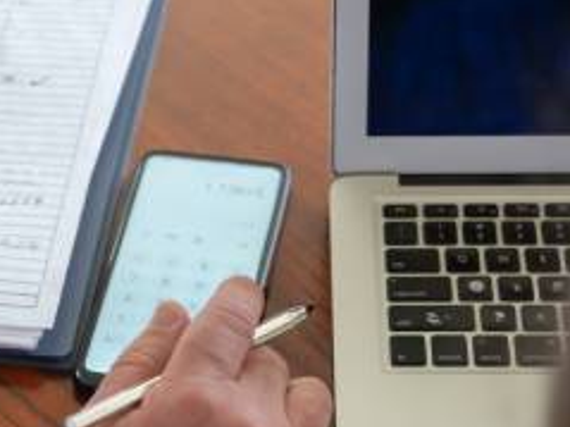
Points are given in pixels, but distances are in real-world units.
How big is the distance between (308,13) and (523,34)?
8.9 inches

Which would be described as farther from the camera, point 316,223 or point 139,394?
point 316,223

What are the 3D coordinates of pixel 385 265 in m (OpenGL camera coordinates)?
(0.05, -0.03, -0.76)

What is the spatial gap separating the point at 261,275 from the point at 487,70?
0.16m

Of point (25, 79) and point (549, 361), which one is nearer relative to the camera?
point (549, 361)

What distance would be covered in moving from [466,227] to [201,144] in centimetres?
17

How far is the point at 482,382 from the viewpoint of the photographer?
0.71 metres

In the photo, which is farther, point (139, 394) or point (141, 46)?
point (141, 46)

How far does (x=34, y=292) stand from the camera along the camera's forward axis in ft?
2.44

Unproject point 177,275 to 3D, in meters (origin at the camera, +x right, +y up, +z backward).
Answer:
(-0.06, -0.03, -0.76)

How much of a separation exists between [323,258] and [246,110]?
0.13m

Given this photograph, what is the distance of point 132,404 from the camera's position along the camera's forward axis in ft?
2.22

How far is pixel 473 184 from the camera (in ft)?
2.57

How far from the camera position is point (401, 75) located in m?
0.74

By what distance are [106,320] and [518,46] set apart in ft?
0.82

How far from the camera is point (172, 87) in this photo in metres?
0.87

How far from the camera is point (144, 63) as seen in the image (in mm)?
881

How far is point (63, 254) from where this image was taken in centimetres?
76

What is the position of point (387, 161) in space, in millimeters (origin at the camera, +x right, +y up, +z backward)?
(54, 28, -776)

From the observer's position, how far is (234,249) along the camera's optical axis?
0.78 m

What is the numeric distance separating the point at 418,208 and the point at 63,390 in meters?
0.21
